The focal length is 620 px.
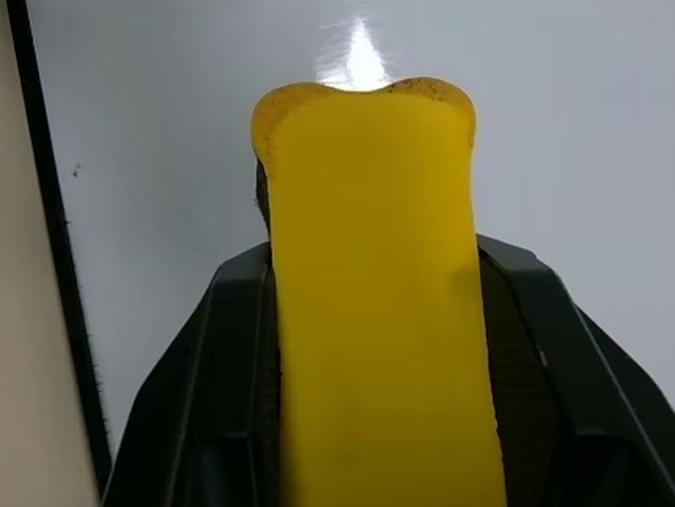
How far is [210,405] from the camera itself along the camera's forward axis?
6.4 centimetres

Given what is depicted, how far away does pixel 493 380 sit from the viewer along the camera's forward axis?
3.18 inches

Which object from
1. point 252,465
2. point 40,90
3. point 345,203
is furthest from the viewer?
point 40,90

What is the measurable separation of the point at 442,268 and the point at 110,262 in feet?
0.25

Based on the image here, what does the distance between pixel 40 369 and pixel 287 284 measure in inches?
2.83

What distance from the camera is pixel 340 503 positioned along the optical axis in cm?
7.6

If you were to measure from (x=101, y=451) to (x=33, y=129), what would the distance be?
0.238ft

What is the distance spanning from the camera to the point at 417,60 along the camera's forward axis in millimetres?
137

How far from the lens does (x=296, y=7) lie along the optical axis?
0.14 metres

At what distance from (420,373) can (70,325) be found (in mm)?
82

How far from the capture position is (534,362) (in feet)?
0.23

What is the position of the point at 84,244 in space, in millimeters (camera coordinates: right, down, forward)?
(-54, -2, 130)

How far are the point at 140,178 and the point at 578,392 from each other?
9.9 centimetres

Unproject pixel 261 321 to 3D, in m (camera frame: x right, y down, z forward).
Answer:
(-0.009, 0.008, 0.074)

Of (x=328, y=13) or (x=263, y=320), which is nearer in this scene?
(x=263, y=320)

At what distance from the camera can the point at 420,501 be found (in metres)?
0.08

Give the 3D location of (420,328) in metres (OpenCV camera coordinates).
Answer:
(0.011, 0.009, 0.081)

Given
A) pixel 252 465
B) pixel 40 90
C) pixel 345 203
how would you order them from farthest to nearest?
1. pixel 40 90
2. pixel 345 203
3. pixel 252 465

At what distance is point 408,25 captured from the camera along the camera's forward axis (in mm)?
139

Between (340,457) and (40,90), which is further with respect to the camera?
(40,90)

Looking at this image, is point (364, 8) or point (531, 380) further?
point (364, 8)

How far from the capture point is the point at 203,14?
142 millimetres
